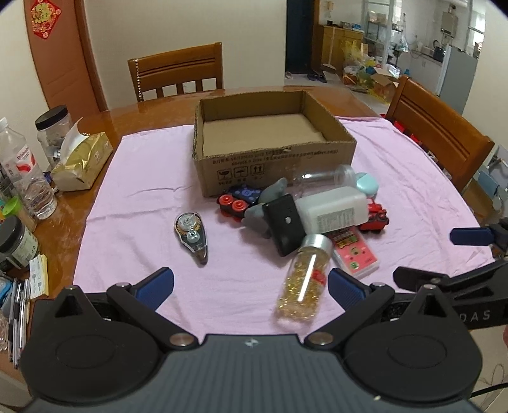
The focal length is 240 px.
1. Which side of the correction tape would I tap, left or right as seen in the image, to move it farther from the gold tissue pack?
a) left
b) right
a
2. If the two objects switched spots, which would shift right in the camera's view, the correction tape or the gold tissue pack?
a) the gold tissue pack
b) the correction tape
a
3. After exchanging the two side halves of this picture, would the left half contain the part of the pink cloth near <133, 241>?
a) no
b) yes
a
